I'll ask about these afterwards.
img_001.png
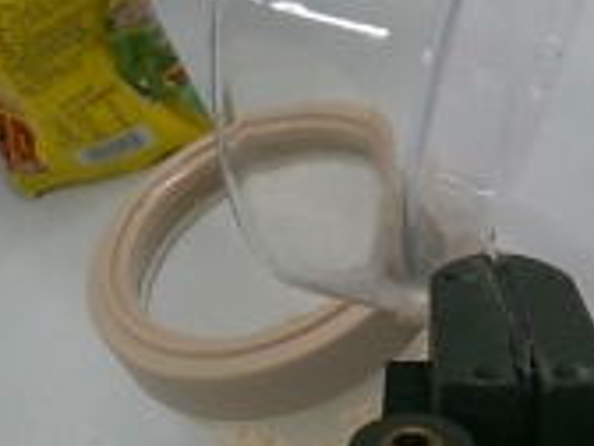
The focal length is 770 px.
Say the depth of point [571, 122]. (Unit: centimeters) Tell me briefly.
Point [571, 122] is at a depth of 29.1 centimetres.
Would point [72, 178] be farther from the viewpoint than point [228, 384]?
Yep.
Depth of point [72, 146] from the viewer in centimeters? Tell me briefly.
The distance from the camera to point [72, 146] is 35.0 centimetres.
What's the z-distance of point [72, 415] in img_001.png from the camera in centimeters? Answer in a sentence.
Point [72, 415] in img_001.png has a depth from the camera of 27.8 centimetres.
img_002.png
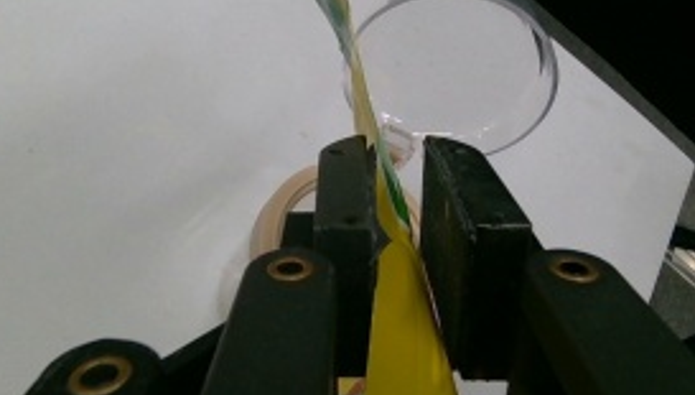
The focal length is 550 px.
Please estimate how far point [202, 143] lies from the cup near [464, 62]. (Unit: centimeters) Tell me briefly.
Straight-line distance, point [202, 143] to the cup near [464, 62]: 17.1 centimetres.
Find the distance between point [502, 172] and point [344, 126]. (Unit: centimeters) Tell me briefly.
Going straight from point [502, 172] to point [344, 126] covers 12.0 centimetres.
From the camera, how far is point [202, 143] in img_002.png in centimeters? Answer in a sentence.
The z-distance from the camera to point [202, 143] in img_002.png is 31.8 centimetres.
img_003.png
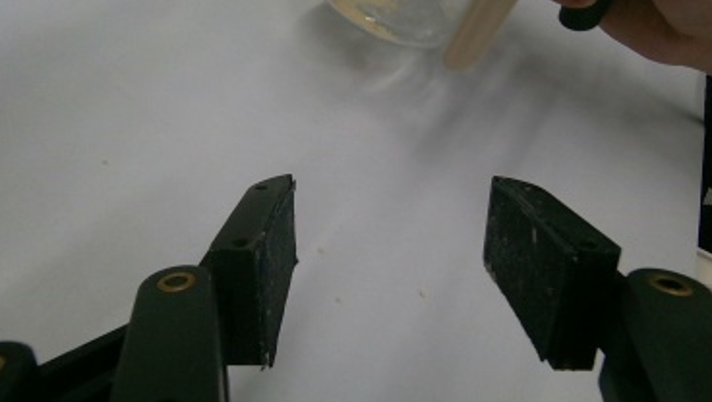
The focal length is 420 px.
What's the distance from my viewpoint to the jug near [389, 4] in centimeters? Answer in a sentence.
In this image, the depth of the jug near [389, 4] is roughly 25.8 centimetres.
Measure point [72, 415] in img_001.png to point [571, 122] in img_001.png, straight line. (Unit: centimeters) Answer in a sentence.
From point [72, 415] in img_001.png to point [571, 122] in img_001.png it is 21.3 centimetres.
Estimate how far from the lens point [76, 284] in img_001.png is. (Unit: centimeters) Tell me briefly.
The depth of point [76, 284] in img_001.png is 33.1 centimetres.
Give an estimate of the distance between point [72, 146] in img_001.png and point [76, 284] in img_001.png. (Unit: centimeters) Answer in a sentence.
The real-world distance between point [72, 146] in img_001.png and point [76, 284] in img_001.png is approximately 6.1 centimetres.
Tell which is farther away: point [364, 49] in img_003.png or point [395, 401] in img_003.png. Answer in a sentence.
As for point [364, 49] in img_003.png and point [395, 401] in img_003.png, the farther away is point [364, 49] in img_003.png.
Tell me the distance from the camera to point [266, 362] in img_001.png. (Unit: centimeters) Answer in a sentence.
By my estimate, point [266, 362] in img_001.png is 14.2 centimetres from the camera.
